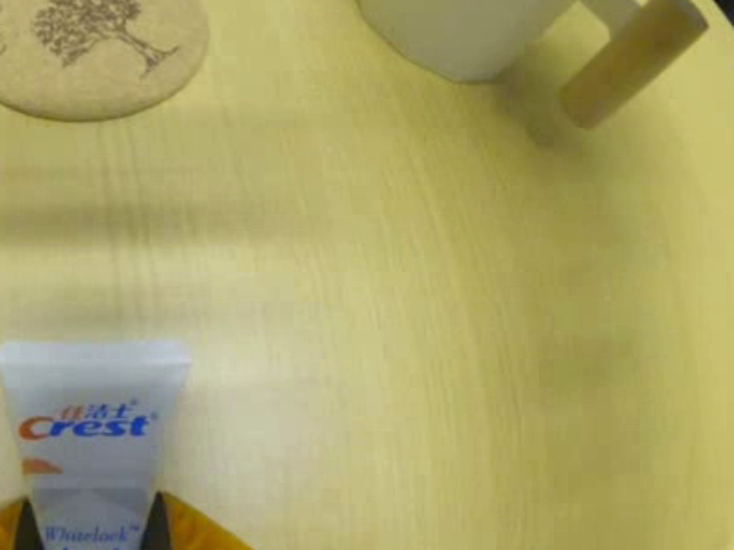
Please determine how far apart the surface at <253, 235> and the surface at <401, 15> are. Around 5.1 in, point to point.
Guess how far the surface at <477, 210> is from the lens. 8.9 in from the camera.
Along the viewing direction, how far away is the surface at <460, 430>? I'd estimate 7.7 in.
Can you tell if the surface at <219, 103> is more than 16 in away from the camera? no
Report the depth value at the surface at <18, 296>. It's about 5.5 in away.
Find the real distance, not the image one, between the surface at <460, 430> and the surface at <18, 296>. It's about 6.0 in.
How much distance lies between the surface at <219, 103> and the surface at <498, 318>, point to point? About 5.3 in apart.
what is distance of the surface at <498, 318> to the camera 8.5 in.
